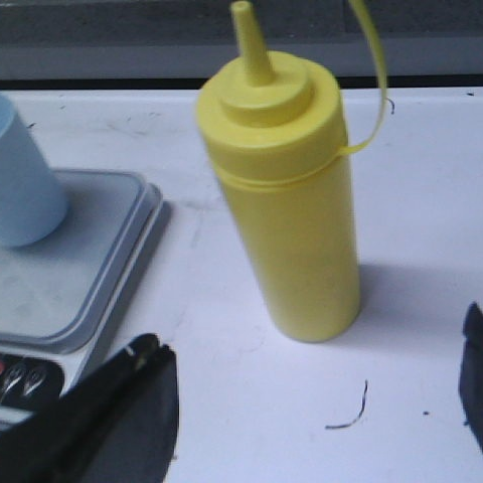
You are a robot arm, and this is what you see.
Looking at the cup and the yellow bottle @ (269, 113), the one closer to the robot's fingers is the yellow bottle.
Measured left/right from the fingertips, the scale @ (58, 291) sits 15.8 cm left.
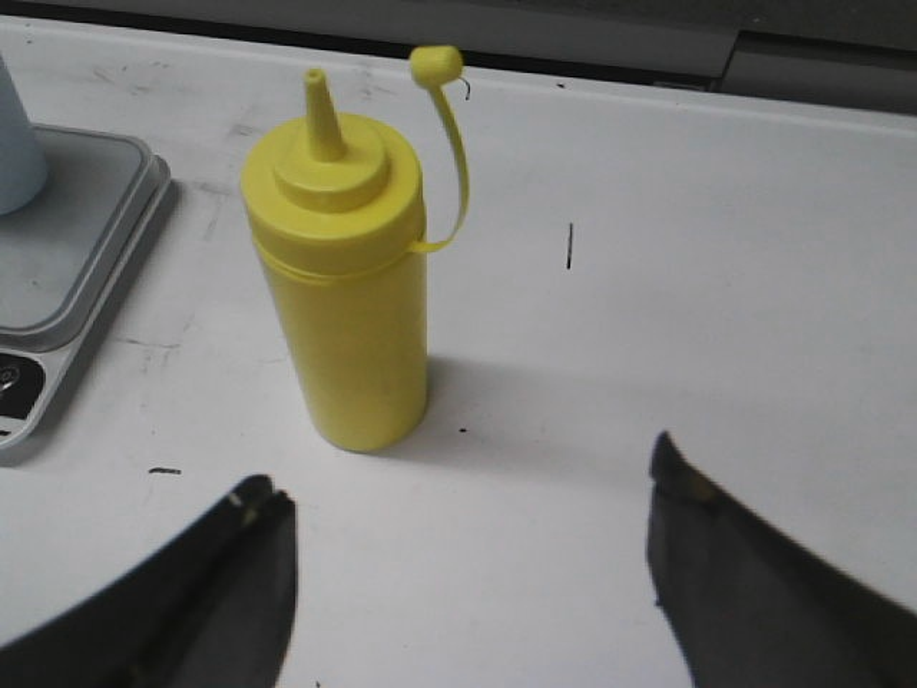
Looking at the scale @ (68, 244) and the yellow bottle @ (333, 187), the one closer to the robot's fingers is the yellow bottle.
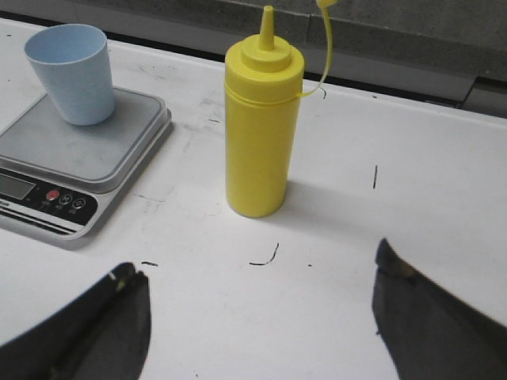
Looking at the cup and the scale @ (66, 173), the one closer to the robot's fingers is the scale.
